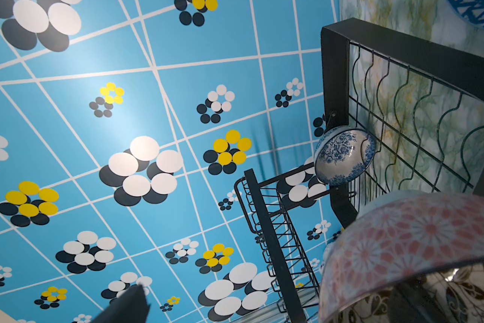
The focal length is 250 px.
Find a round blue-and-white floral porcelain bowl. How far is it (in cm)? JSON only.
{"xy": [344, 153], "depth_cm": 47.4}
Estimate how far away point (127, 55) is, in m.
0.433
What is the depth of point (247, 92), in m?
0.520
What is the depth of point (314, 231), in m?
0.803
